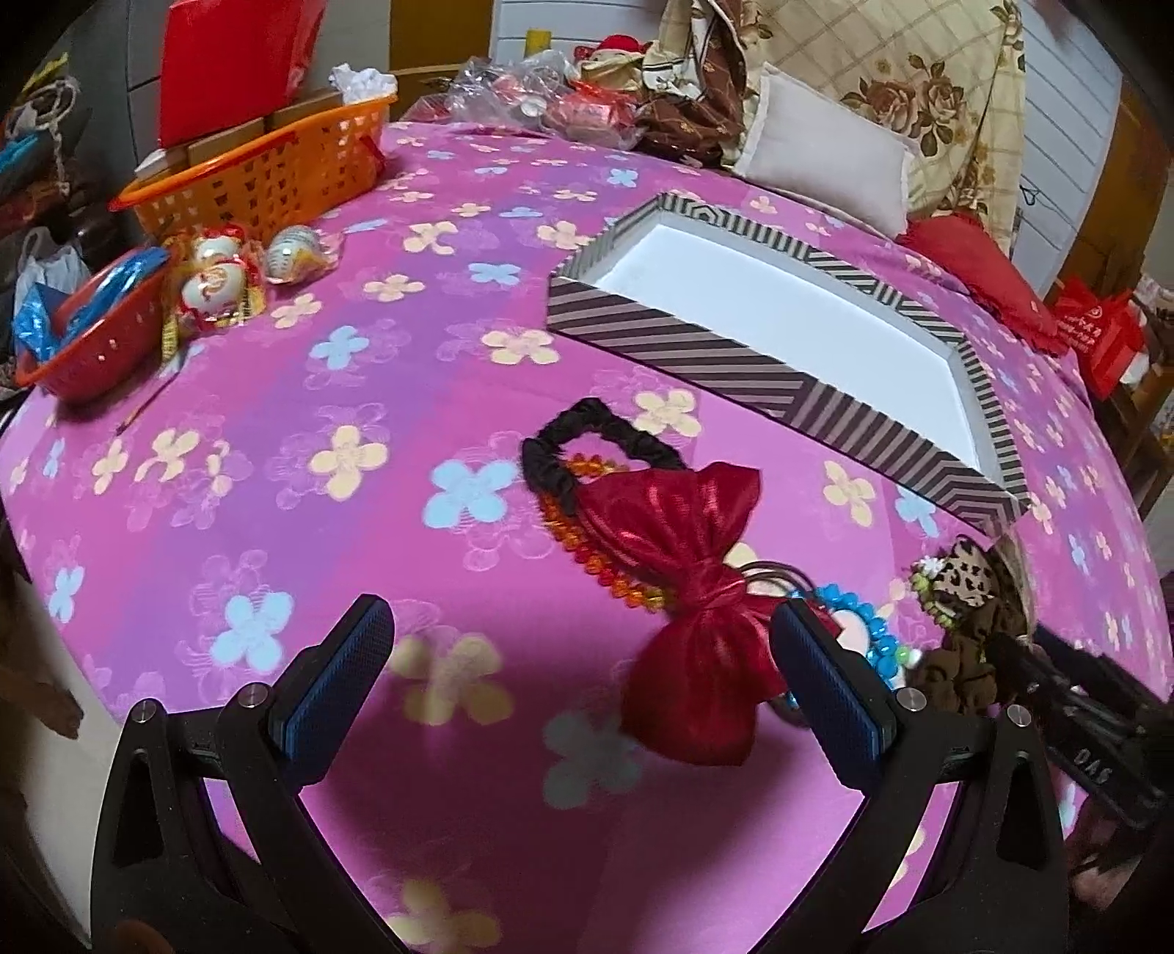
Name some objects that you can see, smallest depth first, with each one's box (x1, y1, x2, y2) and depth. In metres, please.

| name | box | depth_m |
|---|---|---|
| red bow | [577, 462, 787, 765] | 0.129 |
| black scrunchie | [520, 397, 687, 517] | 0.177 |
| striped box | [547, 193, 1029, 538] | 0.303 |
| red plastic bag | [543, 80, 642, 150] | 0.661 |
| white pillow | [732, 67, 913, 238] | 0.664 |

